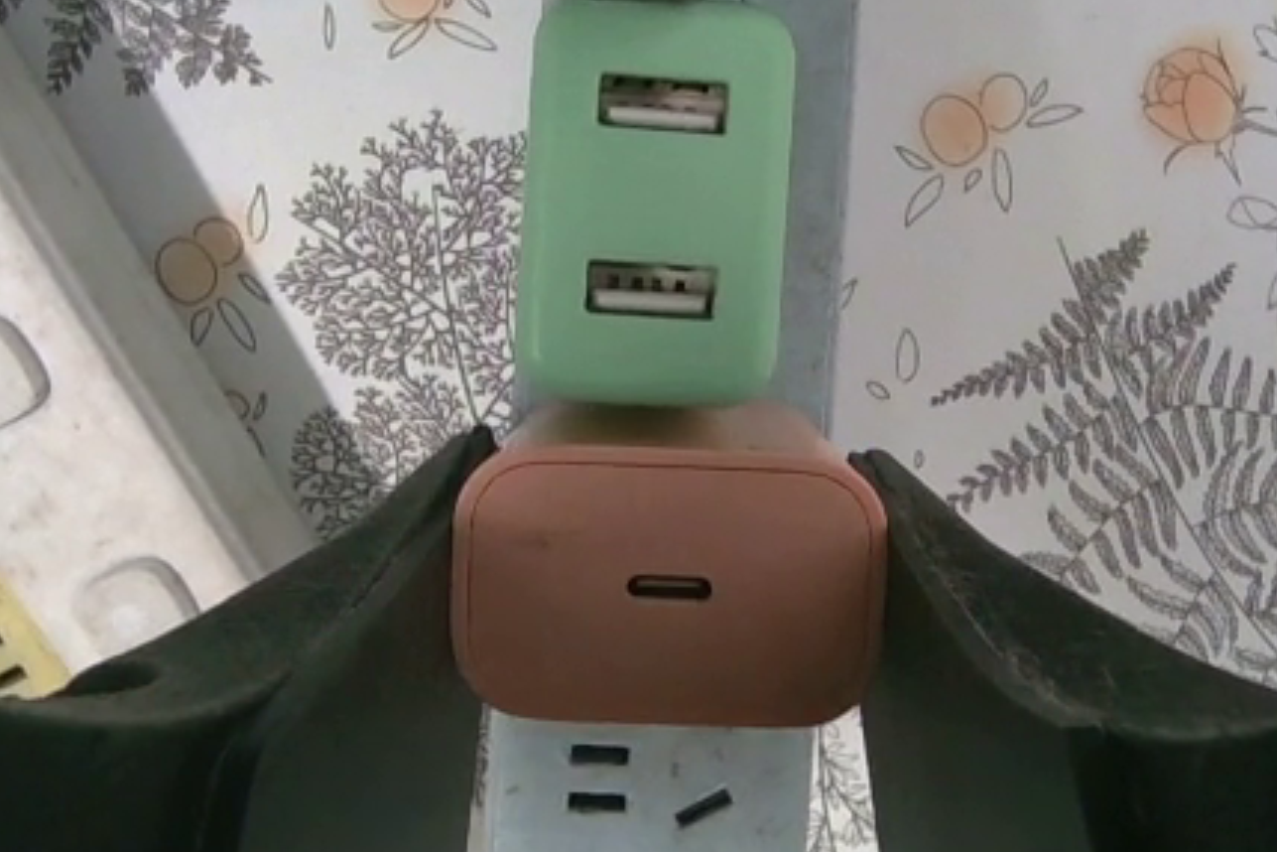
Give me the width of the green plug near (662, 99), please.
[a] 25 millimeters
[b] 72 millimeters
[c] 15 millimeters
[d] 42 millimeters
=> a
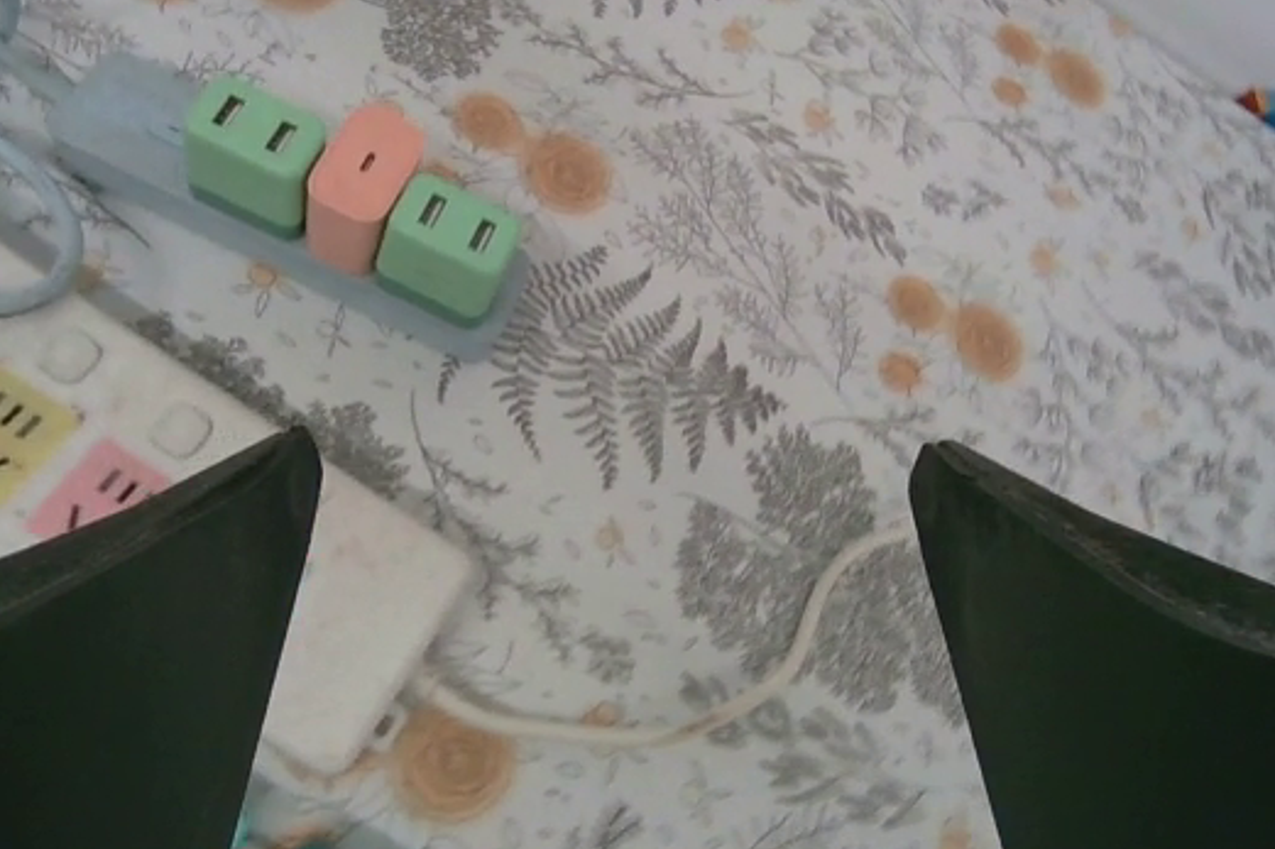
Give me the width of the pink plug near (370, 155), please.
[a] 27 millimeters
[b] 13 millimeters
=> a
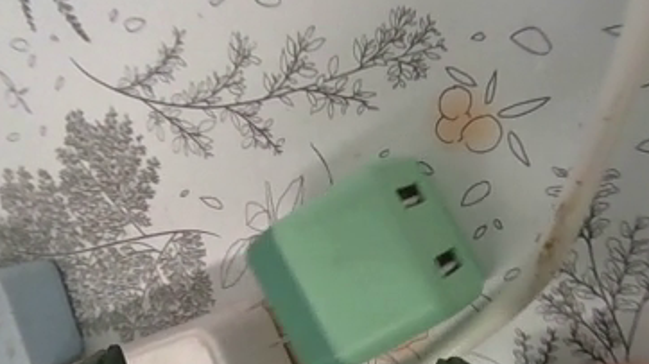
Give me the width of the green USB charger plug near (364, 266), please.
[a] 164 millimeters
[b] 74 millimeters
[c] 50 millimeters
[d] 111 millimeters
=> c
